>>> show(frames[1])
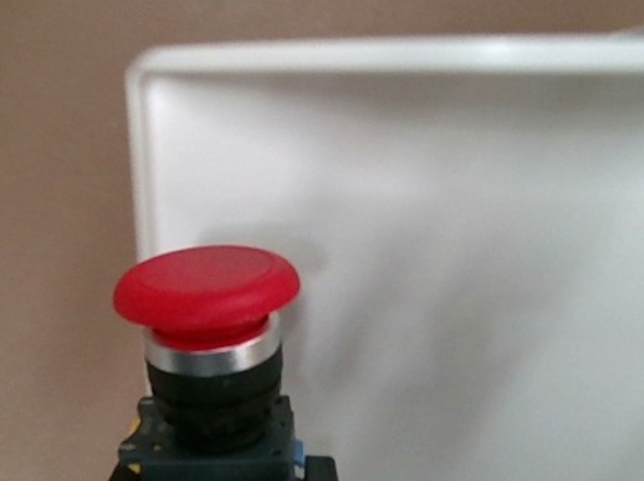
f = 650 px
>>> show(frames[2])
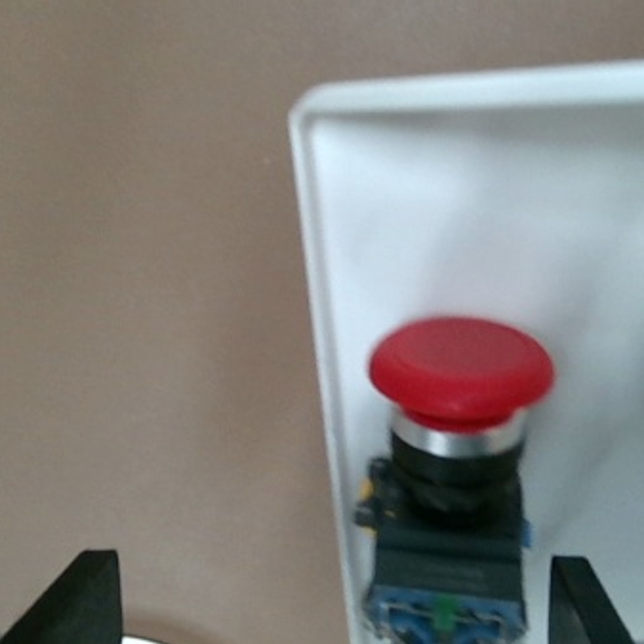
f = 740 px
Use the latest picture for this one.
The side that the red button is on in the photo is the right.
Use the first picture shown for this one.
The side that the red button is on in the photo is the left.
